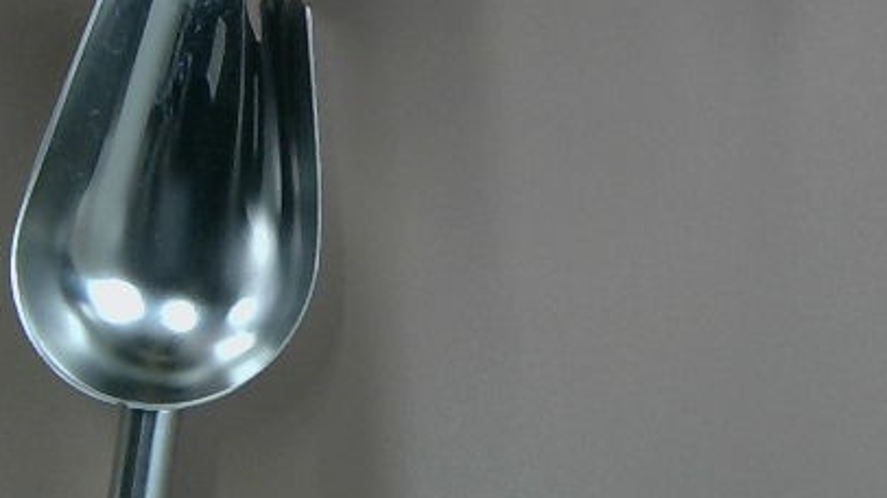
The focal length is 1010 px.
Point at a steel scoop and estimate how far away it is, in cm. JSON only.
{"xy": [178, 197], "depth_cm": 32.8}
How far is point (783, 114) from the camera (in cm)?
35.2
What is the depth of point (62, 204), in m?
0.324
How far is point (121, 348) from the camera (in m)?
0.318
